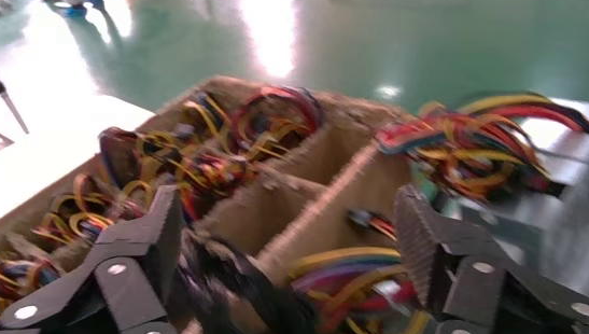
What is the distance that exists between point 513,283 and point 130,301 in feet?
0.279

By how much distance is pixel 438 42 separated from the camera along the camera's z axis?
8.985ft

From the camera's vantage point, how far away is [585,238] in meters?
0.405

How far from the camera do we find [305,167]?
0.448 metres

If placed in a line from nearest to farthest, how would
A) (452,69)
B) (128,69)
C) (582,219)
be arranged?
(582,219) → (452,69) → (128,69)

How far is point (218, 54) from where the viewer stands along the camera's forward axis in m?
3.145

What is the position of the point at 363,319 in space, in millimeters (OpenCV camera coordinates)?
(50, 113, 348)

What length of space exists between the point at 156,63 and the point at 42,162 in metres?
2.332

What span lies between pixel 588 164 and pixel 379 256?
177 millimetres

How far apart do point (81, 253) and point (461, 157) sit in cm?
31.4

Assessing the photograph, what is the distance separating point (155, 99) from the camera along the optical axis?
2.780 meters

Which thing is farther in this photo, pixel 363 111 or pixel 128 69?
pixel 128 69

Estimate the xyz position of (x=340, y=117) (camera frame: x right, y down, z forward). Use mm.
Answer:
(44, -47, 460)

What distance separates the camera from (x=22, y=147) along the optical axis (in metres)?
1.066

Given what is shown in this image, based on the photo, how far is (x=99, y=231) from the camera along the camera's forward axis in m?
0.347

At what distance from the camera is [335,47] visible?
115.92 inches

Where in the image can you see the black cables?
[249,301]

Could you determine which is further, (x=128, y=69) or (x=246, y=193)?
(x=128, y=69)
